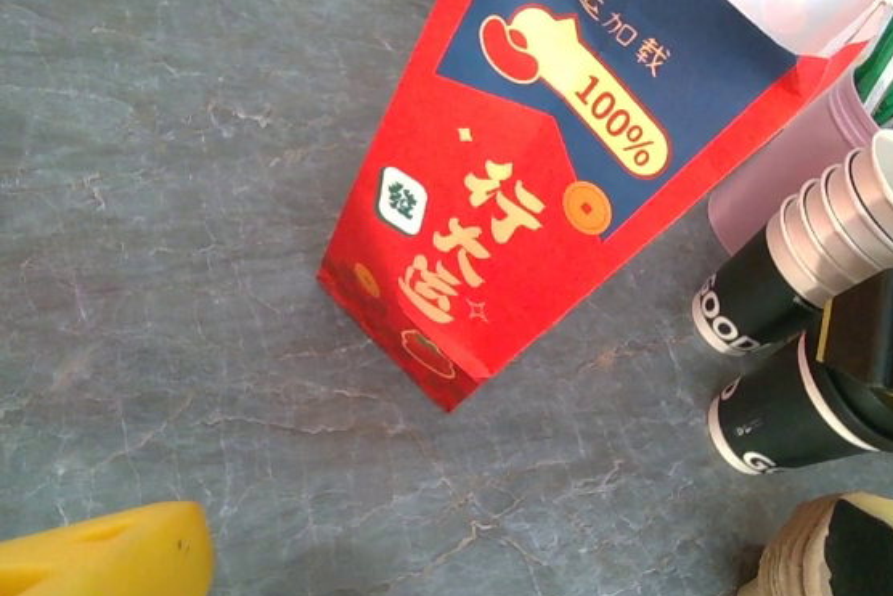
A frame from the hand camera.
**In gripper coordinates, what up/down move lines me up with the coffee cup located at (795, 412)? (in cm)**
The gripper should go 15.1 cm down.

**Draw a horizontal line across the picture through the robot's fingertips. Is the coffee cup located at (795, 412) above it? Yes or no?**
Yes.

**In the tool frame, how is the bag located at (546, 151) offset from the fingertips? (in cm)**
Shift 1.1 cm right, 2.0 cm up and 15.7 cm forward.

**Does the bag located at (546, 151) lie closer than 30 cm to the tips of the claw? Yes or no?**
yes

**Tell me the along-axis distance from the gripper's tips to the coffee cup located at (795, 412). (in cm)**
Still 23.9 cm.

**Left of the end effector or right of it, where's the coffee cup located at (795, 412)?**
The coffee cup located at (795, 412)? right.

